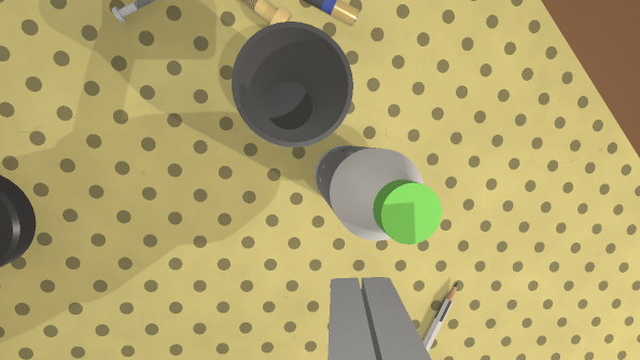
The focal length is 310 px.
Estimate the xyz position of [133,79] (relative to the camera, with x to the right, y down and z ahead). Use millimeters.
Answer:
(-162, -87, 266)

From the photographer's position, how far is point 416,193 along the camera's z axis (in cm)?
14.4

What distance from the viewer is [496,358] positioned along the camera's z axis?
13.83 inches

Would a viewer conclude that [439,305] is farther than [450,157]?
Yes

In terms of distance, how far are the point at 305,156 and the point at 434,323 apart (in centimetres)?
22.6

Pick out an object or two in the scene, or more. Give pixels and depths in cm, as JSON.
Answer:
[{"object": "bolt", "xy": [263, 7], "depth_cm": 25.6}, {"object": "battery", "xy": [331, 5], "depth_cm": 26.6}, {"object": "bottle", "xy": [362, 187], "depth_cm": 17.0}, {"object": "cup", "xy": [292, 84], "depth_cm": 28.0}, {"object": "pencil", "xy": [439, 318], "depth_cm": 32.5}]

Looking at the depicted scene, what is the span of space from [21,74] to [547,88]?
1.594 feet

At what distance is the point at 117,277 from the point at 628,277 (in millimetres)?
557

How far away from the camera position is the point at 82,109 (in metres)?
0.26

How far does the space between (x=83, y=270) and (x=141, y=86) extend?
0.18m

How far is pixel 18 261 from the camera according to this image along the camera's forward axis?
27.4cm

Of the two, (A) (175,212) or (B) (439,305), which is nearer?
(A) (175,212)

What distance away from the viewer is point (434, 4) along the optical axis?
0.29m

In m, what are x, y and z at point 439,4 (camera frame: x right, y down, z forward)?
(0.112, -0.164, 0.291)

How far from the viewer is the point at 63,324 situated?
0.29 metres

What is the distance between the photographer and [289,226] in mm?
301

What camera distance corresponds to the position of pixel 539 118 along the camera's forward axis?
318 millimetres

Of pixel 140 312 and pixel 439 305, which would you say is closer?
pixel 140 312
